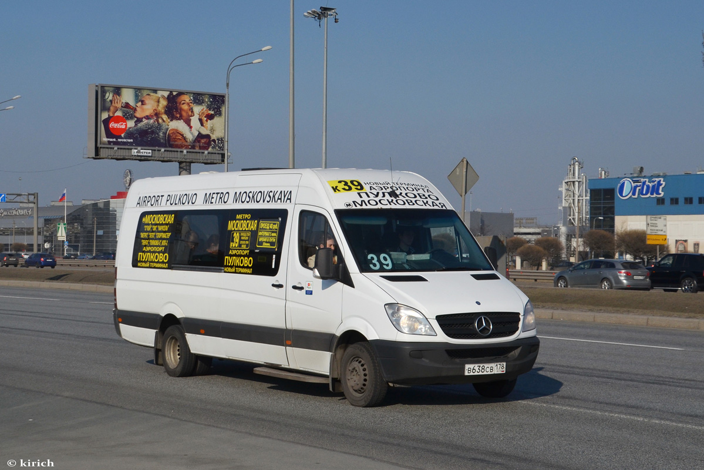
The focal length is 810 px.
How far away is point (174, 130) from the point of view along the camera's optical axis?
55125mm

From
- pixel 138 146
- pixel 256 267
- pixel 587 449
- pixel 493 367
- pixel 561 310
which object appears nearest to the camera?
pixel 587 449

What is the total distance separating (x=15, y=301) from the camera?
26.1 meters

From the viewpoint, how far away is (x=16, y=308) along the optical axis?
22.5 meters

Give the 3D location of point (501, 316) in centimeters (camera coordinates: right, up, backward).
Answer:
(144, -78, -778)

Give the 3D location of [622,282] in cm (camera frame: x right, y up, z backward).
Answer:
(1085, -192, -3231)

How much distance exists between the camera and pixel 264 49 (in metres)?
37.1

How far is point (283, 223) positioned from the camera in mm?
9055

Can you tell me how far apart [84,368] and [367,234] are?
16.3ft

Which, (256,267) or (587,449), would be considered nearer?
(587,449)

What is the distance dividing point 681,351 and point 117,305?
8866 millimetres

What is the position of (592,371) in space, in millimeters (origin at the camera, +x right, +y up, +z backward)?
(3174, -1797, -10656)

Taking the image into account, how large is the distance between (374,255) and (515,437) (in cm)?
241

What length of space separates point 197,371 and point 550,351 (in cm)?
572

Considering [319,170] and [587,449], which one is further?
[319,170]

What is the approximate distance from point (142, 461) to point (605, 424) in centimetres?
409

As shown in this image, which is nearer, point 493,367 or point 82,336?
point 493,367

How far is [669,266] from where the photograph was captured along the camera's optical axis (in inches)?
1233

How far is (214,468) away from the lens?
5.73 metres

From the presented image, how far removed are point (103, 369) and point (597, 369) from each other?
667 cm

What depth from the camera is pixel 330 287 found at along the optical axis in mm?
8281

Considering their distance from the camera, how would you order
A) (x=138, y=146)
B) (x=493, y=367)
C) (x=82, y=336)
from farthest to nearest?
(x=138, y=146) → (x=82, y=336) → (x=493, y=367)

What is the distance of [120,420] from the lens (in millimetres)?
7574
